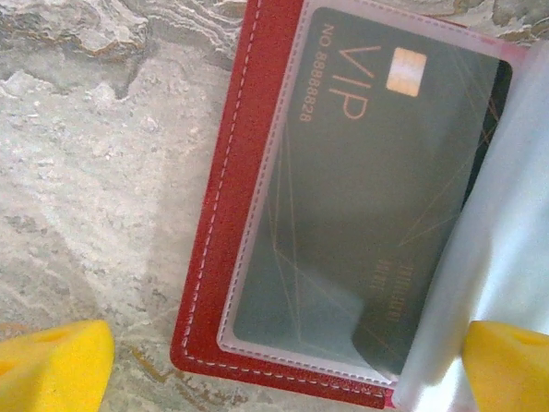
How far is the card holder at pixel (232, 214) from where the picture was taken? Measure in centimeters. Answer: ~9.2 centimeters
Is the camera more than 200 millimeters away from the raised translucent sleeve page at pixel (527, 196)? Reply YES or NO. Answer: NO
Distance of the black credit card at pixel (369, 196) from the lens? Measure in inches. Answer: ~3.6 inches
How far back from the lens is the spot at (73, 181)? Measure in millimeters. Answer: ~98 millimeters
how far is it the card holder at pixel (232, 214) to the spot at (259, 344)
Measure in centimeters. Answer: ~3.3 centimeters
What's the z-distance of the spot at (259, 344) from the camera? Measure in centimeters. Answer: ~9.1 centimeters
